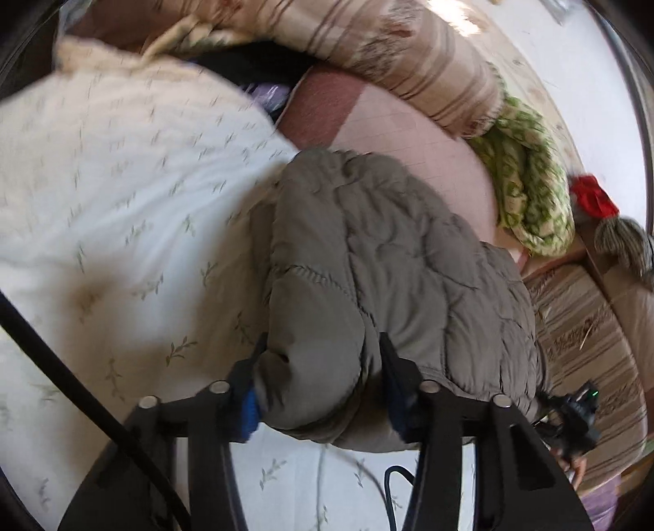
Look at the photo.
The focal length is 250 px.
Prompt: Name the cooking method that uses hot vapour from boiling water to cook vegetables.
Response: Steaming

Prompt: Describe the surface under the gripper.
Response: It is a white fabric surface, like a bed sheet, printed with small leafy sprigs.

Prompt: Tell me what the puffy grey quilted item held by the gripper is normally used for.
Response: It looks like bedding or a padded garment, normally used for keeping someone warm.

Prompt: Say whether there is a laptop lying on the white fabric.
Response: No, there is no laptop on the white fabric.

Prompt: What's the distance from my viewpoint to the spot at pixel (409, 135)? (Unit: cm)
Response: 40.2 cm.

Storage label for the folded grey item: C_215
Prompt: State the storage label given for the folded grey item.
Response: C_215

